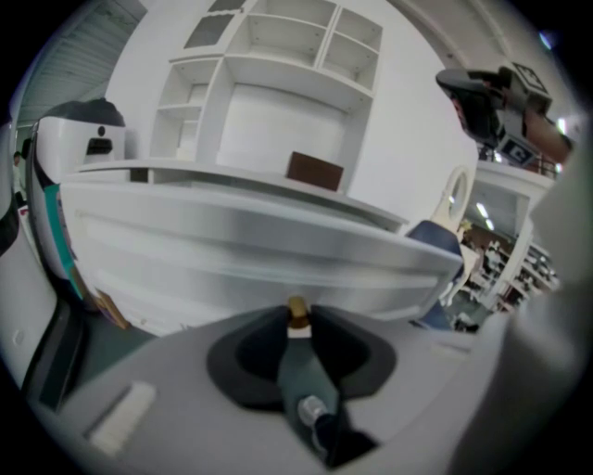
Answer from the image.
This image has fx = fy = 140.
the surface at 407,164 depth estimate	0.747 meters
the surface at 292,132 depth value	0.658 meters
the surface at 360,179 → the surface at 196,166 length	0.815 meters
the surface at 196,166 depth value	0.188 meters
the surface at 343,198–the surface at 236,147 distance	0.716 meters
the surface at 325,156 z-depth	0.737 meters
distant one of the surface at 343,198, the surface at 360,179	the surface at 360,179
